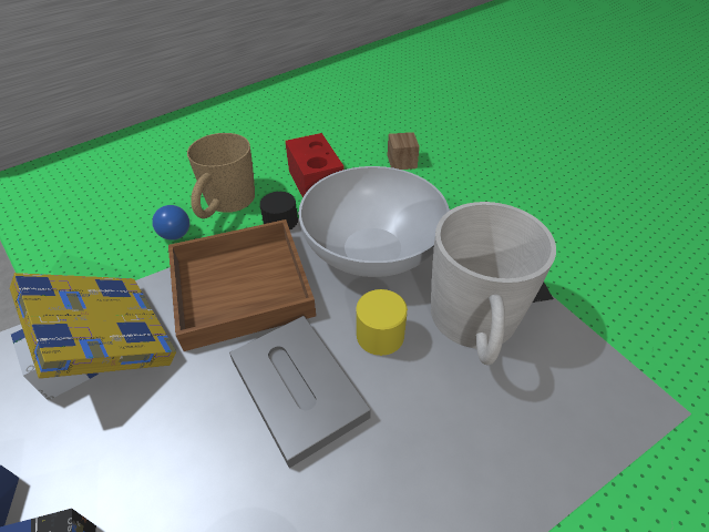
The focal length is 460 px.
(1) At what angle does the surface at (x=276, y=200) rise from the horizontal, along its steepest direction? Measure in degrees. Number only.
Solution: 0
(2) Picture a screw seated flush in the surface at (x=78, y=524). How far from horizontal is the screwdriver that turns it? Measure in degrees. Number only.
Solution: 0
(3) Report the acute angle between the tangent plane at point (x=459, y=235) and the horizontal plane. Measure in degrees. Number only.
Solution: 87
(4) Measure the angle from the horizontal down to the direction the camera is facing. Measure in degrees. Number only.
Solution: 46
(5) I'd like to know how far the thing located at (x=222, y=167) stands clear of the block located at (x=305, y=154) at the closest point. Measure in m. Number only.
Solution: 0.049
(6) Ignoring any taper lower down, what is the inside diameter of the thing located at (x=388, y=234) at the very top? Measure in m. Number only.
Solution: 0.151
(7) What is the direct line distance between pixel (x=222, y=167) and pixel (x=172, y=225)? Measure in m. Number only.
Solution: 0.084
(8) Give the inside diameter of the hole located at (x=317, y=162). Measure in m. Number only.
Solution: 0.025
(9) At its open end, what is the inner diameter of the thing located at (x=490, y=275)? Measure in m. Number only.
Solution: 0.090
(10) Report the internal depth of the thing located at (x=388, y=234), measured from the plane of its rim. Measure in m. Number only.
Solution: 0.055
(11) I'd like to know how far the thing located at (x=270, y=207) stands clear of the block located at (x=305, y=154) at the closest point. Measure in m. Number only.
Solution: 0.020
